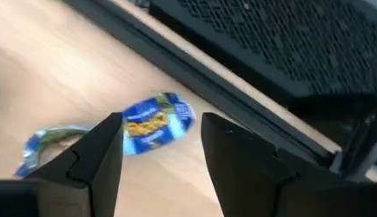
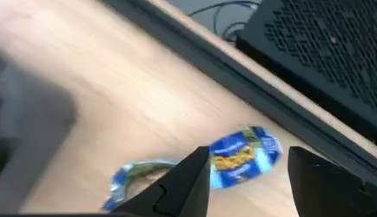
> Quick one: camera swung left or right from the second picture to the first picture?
right
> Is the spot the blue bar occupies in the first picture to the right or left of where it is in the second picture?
left
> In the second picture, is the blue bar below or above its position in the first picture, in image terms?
below
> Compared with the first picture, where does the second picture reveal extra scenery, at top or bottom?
top
